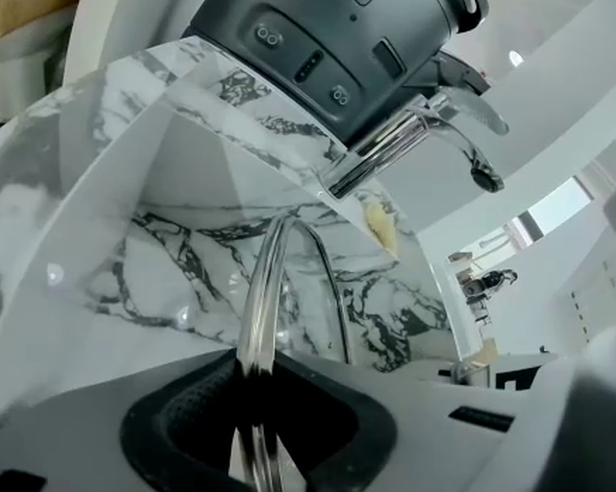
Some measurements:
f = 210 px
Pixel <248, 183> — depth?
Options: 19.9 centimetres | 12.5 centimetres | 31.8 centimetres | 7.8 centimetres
19.9 centimetres
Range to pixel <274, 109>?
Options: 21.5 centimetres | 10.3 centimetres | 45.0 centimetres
21.5 centimetres
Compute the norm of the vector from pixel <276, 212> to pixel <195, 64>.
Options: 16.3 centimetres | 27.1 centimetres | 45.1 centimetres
16.3 centimetres
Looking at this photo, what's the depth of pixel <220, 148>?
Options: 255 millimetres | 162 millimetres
162 millimetres
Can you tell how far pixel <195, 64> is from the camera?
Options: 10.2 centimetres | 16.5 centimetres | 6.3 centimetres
10.2 centimetres
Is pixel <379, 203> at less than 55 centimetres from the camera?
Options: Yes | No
Yes
